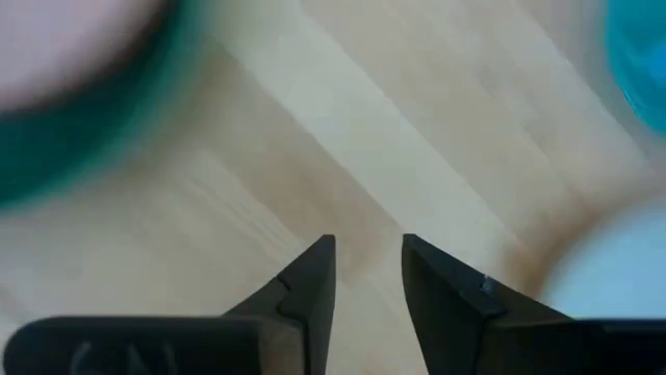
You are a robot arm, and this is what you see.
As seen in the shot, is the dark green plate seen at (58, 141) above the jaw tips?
Yes.

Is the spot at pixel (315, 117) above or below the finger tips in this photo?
The spot at pixel (315, 117) appears above the finger tips in the photo.

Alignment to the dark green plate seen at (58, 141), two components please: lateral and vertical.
Move 0.14 meters to the left and 0.02 meters up.

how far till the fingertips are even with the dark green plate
That'd be 0.06 meters.

